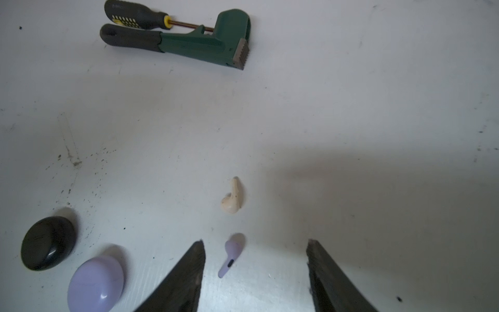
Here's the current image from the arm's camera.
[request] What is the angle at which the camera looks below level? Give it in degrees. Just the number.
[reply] 72
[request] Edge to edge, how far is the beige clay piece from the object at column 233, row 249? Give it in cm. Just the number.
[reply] 2.4
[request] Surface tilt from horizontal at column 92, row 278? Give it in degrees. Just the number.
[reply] 5
